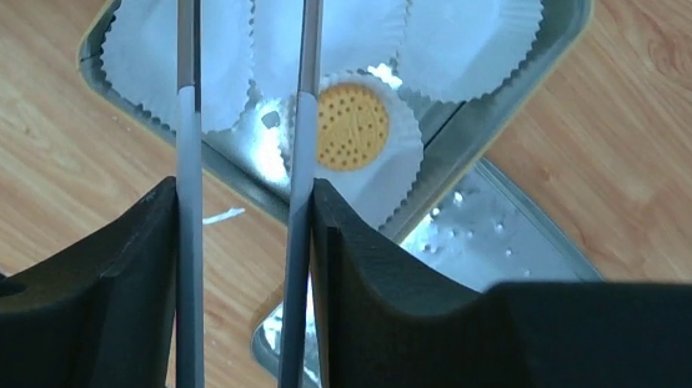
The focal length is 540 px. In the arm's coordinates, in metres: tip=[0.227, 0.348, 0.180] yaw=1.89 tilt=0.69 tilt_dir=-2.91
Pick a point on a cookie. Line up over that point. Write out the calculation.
Cookie: at (352, 112)
Going straight down, the gripper lands at: (238, 110)
Gap right in the picture ~ 0.061 m
Gap up in the picture ~ -0.002 m
Picture right, in the arm's axes = (cos(yaw), sin(yaw)) = (cos(1.89), sin(1.89)) = (-0.314, 0.949)
Picture up, in the arm's axes = (-sin(yaw), cos(yaw)) = (-0.949, -0.314)
Move = gap right * picture right + gap up * picture up = 0.061 * (-0.314, 0.949) + (-0.002) * (-0.949, -0.314) = (-0.017, 0.059) m
New position = tip + move = (0.227, 0.348) + (-0.017, 0.059) = (0.210, 0.407) m
Distance to move = sqrt((-0.017)**2 + 0.059**2) = 0.061 m
Lined up before moving (within 0.02 m)? 0.061 >= 0.02, so no
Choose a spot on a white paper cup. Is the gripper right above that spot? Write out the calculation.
White paper cup: at (139, 50)
Going straight down, the gripper lands at: (238, 110)
Gap right in the picture ~ -0.048 m
Gap up in the picture ~ 0.032 m
Picture right, in the arm's axes = (cos(yaw), sin(yaw)) = (cos(1.89), sin(1.89)) = (-0.314, 0.949)
Picture up, in the arm's axes = (-sin(yaw), cos(yaw)) = (-0.949, -0.314)
Move = gap right * picture right + gap up * picture up = -0.048 * (-0.314, 0.949) + 0.032 * (-0.949, -0.314) = (-0.015, -0.056) m
New position = tip + move = (0.227, 0.348) + (-0.015, -0.056) = (0.212, 0.292) m
Distance to move = sqrt((-0.015)**2 + (-0.056)**2) = 0.058 m
Lined up (within 0.02 m)? 0.058 >= 0.02, so no
